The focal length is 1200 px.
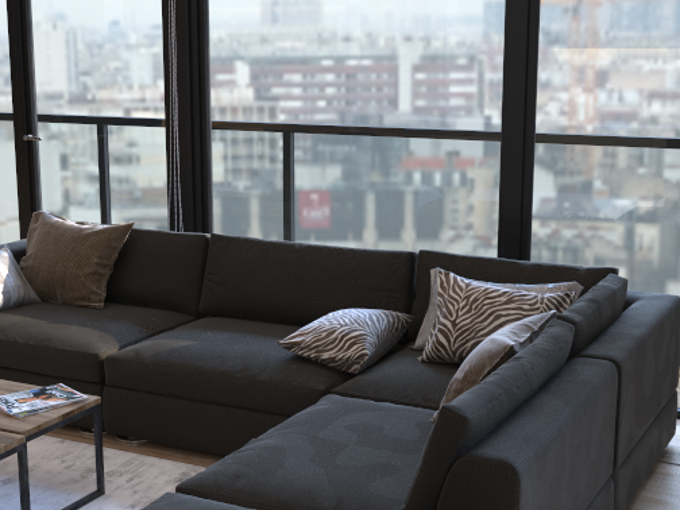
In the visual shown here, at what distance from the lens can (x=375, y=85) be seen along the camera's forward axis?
526 cm

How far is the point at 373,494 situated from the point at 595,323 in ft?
3.63

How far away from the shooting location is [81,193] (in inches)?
239

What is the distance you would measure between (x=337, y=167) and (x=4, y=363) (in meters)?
1.71

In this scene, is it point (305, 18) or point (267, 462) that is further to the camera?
point (305, 18)

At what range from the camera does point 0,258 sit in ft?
16.9

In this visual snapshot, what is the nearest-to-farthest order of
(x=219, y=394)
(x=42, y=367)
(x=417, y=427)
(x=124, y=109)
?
(x=417, y=427) → (x=219, y=394) → (x=42, y=367) → (x=124, y=109)

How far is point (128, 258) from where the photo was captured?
5292 mm

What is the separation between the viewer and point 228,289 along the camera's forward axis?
503 cm

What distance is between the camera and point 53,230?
5.30m

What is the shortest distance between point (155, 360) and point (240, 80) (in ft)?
5.42

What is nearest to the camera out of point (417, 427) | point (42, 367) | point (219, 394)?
point (417, 427)

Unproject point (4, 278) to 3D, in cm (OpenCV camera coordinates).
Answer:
(-144, 10, 508)

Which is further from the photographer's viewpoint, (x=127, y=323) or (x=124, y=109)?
(x=124, y=109)

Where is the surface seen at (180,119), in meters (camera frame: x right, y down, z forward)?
(-0.76, -0.64, 5.68)

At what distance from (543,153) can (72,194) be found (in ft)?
8.14

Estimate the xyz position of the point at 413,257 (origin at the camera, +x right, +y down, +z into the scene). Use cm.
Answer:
(29, 1, 476)

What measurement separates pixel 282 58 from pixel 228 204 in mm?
748

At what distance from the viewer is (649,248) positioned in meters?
4.86

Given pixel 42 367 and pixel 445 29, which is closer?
pixel 42 367

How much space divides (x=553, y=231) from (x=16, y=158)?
9.34ft

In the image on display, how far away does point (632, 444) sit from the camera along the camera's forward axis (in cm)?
388

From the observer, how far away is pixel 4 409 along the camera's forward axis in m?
3.82
